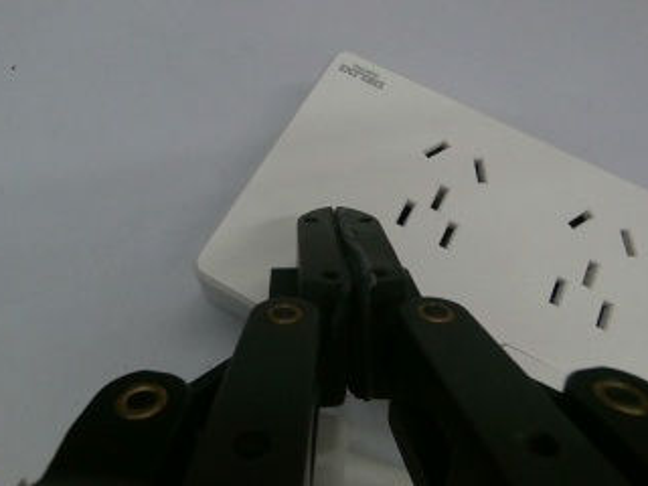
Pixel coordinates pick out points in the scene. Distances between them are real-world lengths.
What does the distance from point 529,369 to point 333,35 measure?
138 millimetres

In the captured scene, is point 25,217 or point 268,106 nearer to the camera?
point 25,217

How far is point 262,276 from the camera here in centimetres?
11.1

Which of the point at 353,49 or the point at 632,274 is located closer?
the point at 632,274

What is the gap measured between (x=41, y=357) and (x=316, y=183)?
9.3 centimetres

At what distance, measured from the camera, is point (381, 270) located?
81 millimetres

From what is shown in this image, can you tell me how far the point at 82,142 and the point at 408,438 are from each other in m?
0.140

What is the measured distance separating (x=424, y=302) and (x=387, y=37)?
0.442 feet

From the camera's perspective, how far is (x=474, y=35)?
0.179 m

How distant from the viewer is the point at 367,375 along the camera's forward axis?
3.17 inches

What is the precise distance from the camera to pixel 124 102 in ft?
0.509

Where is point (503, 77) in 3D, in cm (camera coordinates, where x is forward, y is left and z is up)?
(17.3, -6.9, 6.4)

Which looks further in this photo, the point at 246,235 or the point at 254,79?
the point at 254,79

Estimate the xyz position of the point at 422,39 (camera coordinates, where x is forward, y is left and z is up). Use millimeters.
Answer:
(177, -39, 81)

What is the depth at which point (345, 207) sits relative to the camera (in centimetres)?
11.6

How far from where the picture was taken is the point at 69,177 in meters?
0.143

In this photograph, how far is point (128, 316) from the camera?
12.8 cm

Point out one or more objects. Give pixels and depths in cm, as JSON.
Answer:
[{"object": "power strip", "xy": [501, 252], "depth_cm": 11.9}]
